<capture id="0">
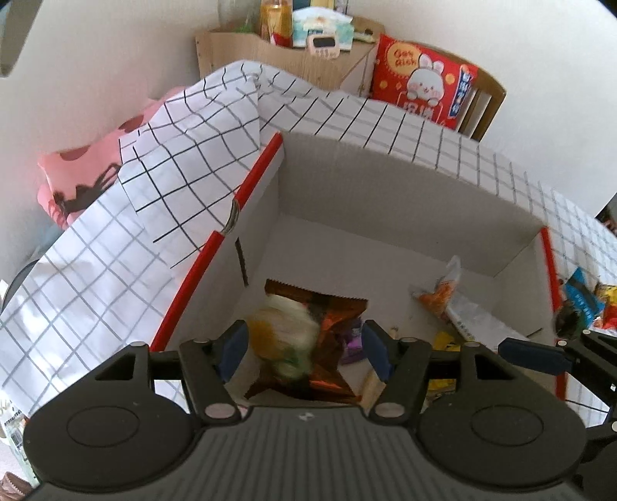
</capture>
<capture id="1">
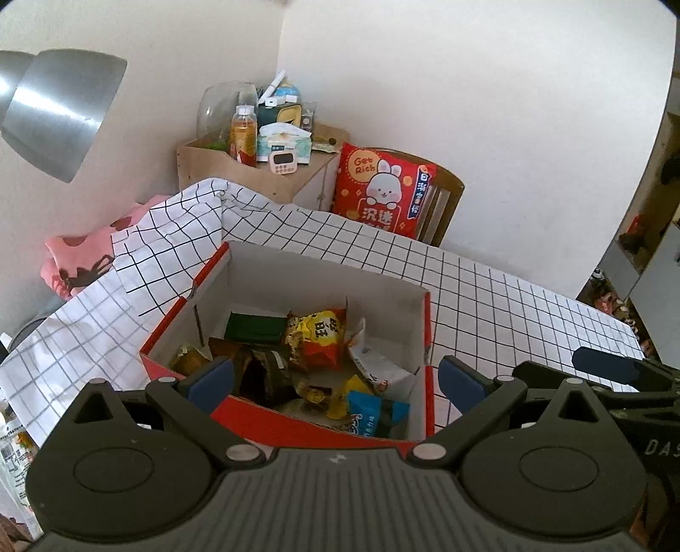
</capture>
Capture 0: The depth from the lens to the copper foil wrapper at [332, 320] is 219 mm.
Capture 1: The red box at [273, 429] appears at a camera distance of 261 mm.
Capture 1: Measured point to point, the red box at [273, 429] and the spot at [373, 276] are 226 mm apart.
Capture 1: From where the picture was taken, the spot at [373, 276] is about 406 mm away.
